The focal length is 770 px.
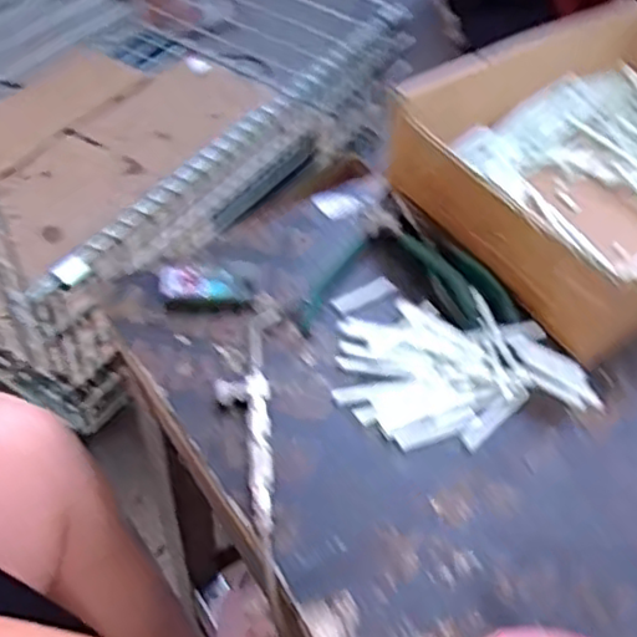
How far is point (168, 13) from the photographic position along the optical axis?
1704mm

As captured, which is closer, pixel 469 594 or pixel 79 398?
pixel 469 594

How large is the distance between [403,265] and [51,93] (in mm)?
1133

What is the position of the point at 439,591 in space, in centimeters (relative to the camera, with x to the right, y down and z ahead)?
(7.1, 15.7, 44.0)

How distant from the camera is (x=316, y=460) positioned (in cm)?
48.7

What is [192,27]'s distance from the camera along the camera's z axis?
5.750 ft

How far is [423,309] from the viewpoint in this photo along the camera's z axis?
21.94 inches

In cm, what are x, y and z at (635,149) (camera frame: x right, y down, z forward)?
(29.8, -15.8, 70.5)

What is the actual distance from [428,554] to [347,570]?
4.9cm

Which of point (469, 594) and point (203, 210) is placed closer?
point (469, 594)

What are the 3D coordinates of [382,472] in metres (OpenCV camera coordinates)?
(0.042, 0.097, 0.485)

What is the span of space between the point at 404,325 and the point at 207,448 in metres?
0.163

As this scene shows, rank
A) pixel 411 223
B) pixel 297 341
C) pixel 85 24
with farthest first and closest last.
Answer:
1. pixel 85 24
2. pixel 411 223
3. pixel 297 341

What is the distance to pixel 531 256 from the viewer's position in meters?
0.532

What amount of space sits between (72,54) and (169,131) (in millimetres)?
282

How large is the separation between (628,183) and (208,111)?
39.23 inches

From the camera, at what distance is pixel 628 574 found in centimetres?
45.1

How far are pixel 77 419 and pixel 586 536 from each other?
0.728 metres

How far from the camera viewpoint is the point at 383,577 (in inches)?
17.49

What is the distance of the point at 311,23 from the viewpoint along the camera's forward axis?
5.780 feet

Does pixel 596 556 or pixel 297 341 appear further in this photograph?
pixel 297 341

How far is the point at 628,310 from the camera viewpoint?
0.513 metres

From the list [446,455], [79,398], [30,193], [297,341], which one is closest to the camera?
[446,455]
